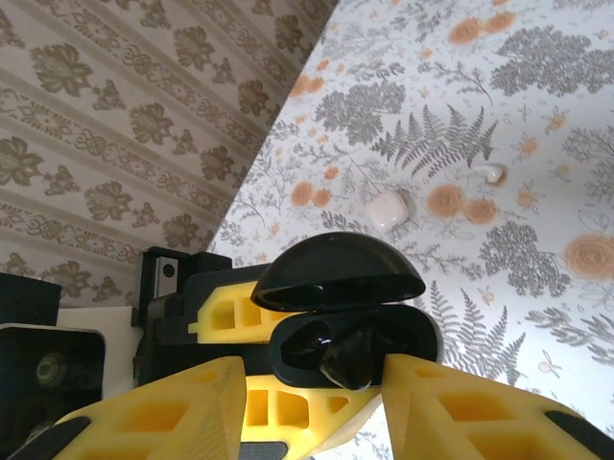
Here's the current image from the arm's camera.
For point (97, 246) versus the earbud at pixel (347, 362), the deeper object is point (97, 246).
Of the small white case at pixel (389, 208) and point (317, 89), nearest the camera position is the small white case at pixel (389, 208).
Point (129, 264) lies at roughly 0.64 m from the camera.
